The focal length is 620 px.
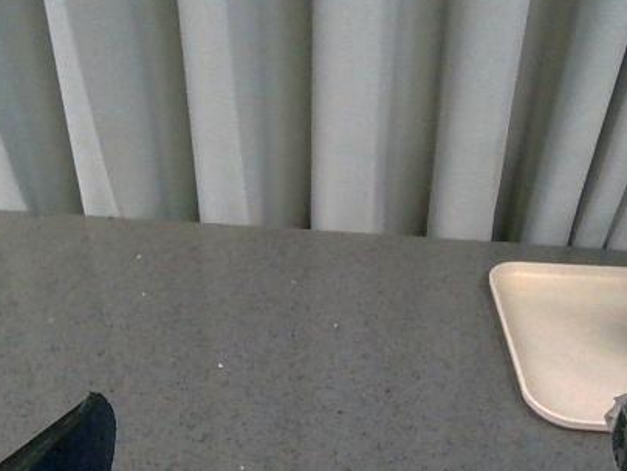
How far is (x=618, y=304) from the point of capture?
562 millimetres

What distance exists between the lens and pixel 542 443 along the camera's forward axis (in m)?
0.407

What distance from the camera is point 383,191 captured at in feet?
2.207

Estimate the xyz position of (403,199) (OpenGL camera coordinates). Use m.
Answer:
(0.099, 0.039, -0.691)

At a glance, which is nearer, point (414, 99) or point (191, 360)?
point (191, 360)

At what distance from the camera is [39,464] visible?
0.252ft

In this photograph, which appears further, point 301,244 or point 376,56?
point 301,244

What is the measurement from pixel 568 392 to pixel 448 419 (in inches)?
3.96

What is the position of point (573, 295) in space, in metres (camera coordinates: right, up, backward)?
(0.244, -0.056, -0.579)

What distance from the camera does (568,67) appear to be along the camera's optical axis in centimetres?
58.7

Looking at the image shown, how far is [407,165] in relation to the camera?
67.2 centimetres

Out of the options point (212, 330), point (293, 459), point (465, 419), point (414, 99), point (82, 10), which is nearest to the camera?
point (293, 459)

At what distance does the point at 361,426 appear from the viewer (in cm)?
42.0

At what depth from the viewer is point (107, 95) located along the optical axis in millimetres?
635

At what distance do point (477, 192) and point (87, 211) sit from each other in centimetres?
44.0

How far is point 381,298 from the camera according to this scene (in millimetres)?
571

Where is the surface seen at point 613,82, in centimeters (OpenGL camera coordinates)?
(27.2, 13.7, -57.6)

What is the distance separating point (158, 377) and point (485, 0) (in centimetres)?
42.1

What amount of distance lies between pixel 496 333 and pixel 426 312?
0.063 metres

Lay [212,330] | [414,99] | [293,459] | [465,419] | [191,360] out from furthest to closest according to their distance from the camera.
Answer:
[414,99] → [212,330] → [191,360] → [465,419] → [293,459]

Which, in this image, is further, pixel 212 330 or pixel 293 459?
pixel 212 330

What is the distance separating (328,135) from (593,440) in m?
0.374

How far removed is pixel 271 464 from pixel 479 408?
156mm
